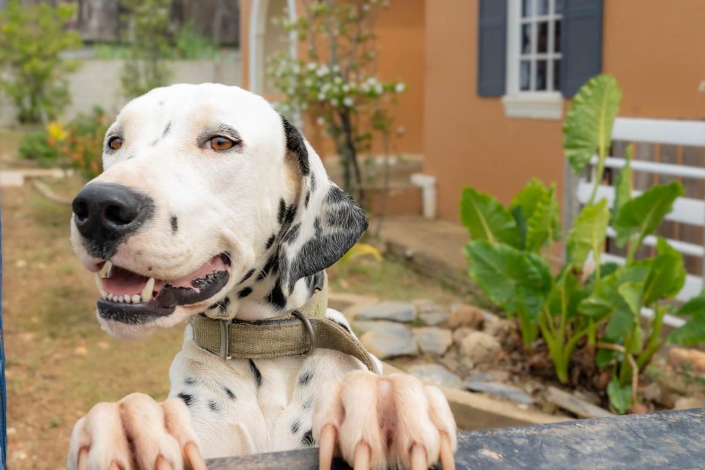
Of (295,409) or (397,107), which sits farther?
(397,107)

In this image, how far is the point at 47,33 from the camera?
24465 mm

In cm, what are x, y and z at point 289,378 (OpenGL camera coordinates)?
(-14, -31, -208)

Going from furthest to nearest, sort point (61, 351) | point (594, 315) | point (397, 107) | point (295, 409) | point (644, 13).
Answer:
point (397, 107) → point (644, 13) → point (61, 351) → point (594, 315) → point (295, 409)

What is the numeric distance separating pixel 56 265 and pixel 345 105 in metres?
3.45

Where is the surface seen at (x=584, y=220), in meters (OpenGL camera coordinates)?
(1.17, 0.07, -4.88)

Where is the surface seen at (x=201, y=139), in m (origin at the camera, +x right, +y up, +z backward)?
(-0.32, 0.20, -2.00)

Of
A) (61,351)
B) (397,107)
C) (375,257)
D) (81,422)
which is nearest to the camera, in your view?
(81,422)

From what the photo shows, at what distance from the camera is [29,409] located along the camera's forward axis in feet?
17.5

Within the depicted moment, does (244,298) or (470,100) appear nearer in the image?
(244,298)

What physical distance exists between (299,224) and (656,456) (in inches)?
43.0

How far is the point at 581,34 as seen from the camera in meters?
8.50

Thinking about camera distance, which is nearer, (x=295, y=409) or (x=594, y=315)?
(x=295, y=409)

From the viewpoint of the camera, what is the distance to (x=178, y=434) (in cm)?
128

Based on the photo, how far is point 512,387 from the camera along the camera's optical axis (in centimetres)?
516

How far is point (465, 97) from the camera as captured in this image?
10.6 m

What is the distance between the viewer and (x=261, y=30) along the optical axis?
16.5 m

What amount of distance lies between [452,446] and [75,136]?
1210 centimetres

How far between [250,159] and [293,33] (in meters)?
12.2

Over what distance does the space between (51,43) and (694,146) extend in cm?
2089

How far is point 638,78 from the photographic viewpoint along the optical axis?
25.6 ft

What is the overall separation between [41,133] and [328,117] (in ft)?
35.8

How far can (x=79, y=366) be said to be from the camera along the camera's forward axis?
19.9ft
